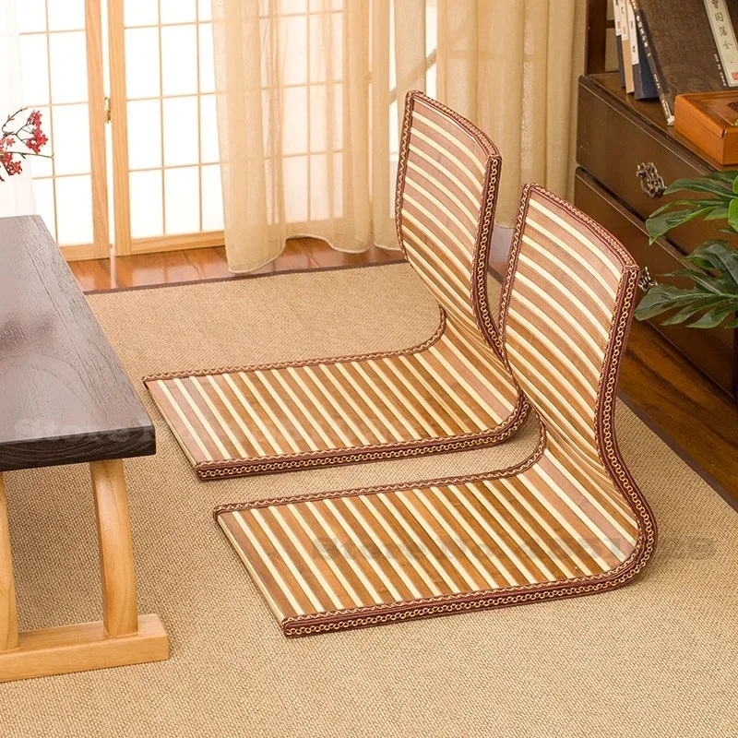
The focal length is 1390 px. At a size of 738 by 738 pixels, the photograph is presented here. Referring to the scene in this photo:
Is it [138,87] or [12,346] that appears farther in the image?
[138,87]

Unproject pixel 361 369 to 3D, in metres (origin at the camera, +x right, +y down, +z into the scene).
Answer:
(-0.02, 0.00, 3.50)

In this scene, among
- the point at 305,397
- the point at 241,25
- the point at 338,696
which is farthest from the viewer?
the point at 241,25

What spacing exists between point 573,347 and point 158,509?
37.5 inches

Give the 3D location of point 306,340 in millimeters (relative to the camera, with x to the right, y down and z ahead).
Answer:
(-167, -75, 3711)

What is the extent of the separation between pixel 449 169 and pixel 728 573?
1119 mm

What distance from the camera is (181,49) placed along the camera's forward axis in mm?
4188

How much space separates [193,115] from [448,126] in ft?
4.24

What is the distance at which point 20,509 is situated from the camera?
289 centimetres

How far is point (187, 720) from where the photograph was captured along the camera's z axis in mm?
2287

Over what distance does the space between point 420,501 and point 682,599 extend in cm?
58

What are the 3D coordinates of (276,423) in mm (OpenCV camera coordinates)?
(-216, 128, 3225)

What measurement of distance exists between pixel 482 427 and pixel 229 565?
77 cm

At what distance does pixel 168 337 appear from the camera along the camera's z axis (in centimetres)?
373

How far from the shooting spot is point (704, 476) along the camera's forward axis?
3.08 metres

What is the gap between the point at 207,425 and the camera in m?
3.21

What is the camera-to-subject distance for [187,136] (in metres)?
4.30

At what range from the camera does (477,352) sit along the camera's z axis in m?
3.46

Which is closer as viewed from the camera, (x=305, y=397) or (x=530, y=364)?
(x=530, y=364)

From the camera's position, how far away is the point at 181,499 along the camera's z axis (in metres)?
2.95

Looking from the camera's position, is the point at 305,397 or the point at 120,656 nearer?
the point at 120,656

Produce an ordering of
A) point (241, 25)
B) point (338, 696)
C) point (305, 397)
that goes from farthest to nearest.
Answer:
point (241, 25), point (305, 397), point (338, 696)

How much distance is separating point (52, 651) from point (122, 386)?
47cm
